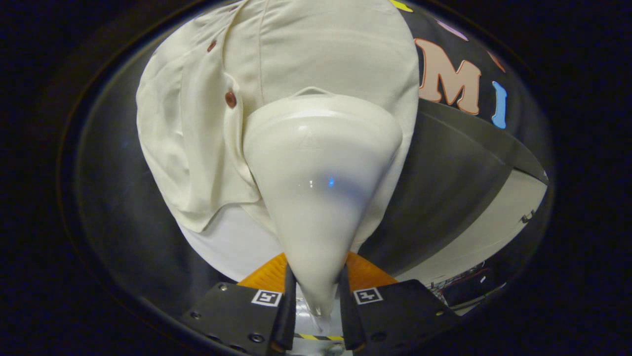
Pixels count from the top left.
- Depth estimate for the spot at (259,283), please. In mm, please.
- 75 millimeters
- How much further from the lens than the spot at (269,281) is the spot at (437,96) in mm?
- 257 millimeters
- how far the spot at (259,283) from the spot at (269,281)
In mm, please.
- 8 millimeters
